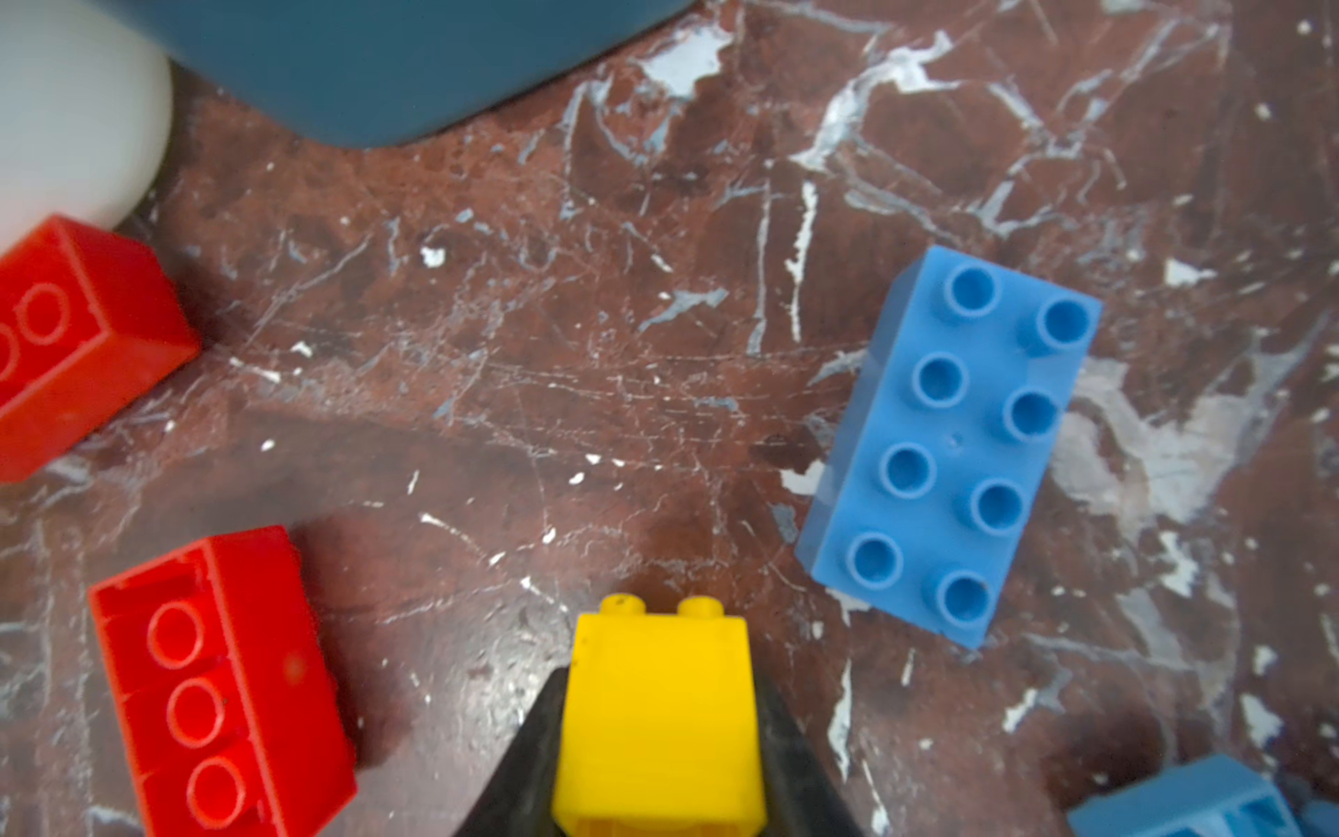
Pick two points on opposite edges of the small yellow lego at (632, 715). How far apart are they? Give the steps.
True span ≈ 3.1 cm
Endpoints: (563, 715), (756, 715)
Span in the image = 756 - 563 = 193 px
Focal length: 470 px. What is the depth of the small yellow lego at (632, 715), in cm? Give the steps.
Depth = focal length × true span / span in the image = 470 × 3.1 / 193 = 7.5 cm
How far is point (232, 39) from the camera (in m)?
0.082
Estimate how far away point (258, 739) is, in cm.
9.7
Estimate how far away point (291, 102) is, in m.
0.100
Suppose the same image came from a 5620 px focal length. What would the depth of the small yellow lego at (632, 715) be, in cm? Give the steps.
Depth = focal length × true span / span in the image = 5620 × 3.1 / 193 = 90.3 cm
